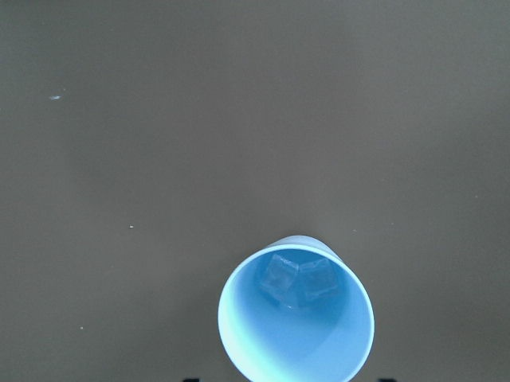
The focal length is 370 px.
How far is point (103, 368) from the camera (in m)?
0.296
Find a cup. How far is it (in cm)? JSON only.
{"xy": [304, 344], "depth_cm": 22.7}
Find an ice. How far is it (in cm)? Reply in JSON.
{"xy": [292, 280], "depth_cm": 26.3}
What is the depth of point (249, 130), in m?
0.264
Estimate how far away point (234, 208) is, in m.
0.270
